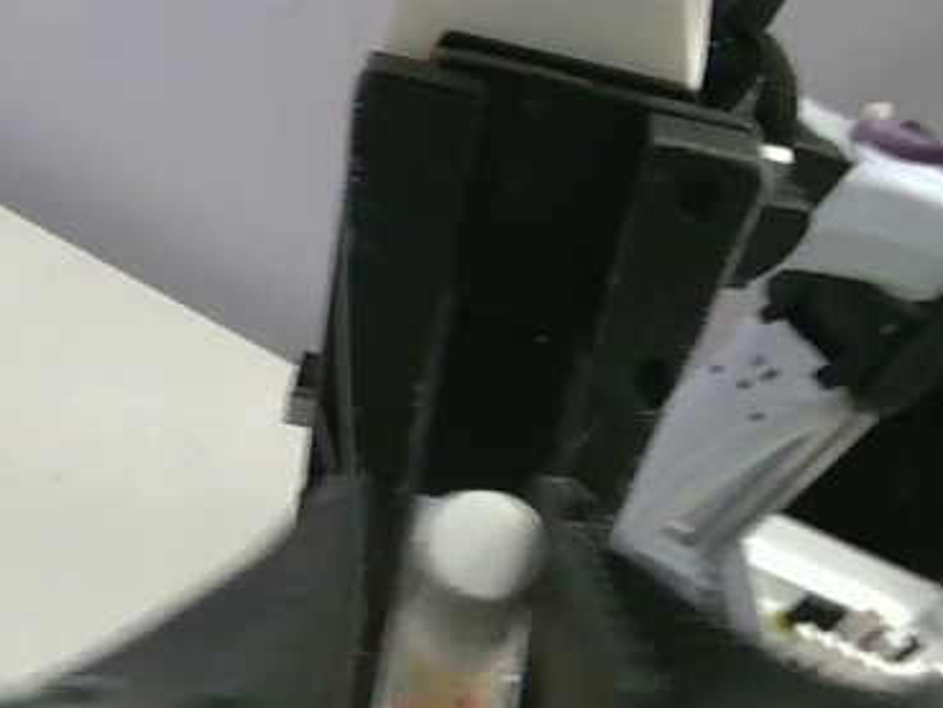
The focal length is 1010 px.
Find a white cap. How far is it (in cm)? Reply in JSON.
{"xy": [476, 538], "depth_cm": 13.1}
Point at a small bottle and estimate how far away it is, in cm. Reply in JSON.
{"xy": [458, 640], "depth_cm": 13.5}
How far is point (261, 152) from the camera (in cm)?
78.4
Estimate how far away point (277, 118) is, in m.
0.77
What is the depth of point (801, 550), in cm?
91.8
